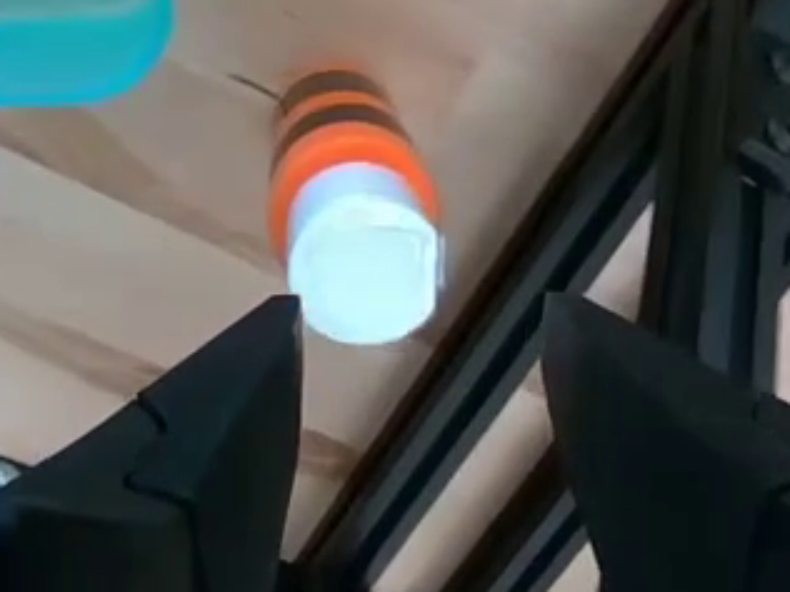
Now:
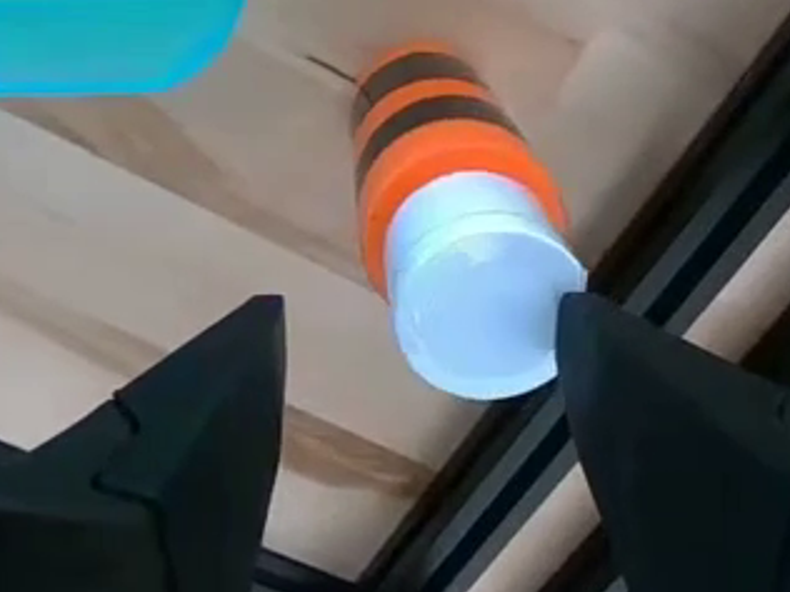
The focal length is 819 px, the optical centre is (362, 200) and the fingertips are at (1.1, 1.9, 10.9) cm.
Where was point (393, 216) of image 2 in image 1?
[292, 201]
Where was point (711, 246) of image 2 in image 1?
[589, 233]
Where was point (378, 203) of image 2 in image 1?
[281, 192]
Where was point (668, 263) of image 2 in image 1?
[554, 249]
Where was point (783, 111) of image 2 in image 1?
[640, 116]
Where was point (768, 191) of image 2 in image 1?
[633, 184]
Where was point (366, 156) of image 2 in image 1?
[276, 156]
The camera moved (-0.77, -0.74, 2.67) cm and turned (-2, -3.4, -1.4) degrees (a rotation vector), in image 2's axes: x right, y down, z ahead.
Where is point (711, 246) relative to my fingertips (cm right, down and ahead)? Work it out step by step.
In image 1: (589, 233)
Lens distortion: small
Without the rotation = (589, 233) rotated by (2, 3.4, 1.4) degrees = (641, 211)
Shift in x = 641 - 711 = -70 px
Pixels from centre = 641 - 362 = 279 px
Depth = (focal length * move right - pixels from centre * move ahead) / shift = (819 * (-0.77) - 279 * 2.67) / (-70) = (-630.63 - 744.93) / (-70) = -1375.56 / (-70) = 19.7 cm
Right of the camera = (x - centre x) * depth / focal length = (711 - 362) * 19.7 / 819 = 8.4 cm
Down from the camera = (y - centre y) * depth / focal length = (246 - 200) * 19.7 / 819 = 1.1 cm
From the fingertips = (right, down, depth) - fingertips = (8.4, 1.1, 19.7) - (1.1, 1.9, 10.9) = (7.3, -0.8, 8.8) cm
Is that point where the fingertips would close? no
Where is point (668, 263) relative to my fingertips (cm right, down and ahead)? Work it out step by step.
In image 1: (554, 249)
Lens distortion: small
Without the rotation = (554, 249) rotated by (2, 3.4, 1.4) degrees = (605, 226)
Shift in x = 605 - 668 = -63 px
Pixels from centre = 605 - 362 = 243 px
Depth = (focal length * move right - pixels from centre * move ahead) / shift = (819 * (-0.77) - 243 * 2.67) / (-63) = (-630.63 - 648.81) / (-63) = -1279.44 / (-63) = 20.3 cm
Right of the camera = (x - centre x) * depth / focal length = (668 - 362) * 20.3 / 819 = 7.6 cm
Down from the camera = (y - centre y) * depth / focal length = (263 - 200) * 20.3 / 819 = 1.6 cm
From the fingertips = (right, down, depth) - fingertips = (7.6, 1.6, 20.3) - (1.1, 1.9, 10.9) = (6.5, -0.3, 9.4) cm
Is that point where the fingertips would close? no
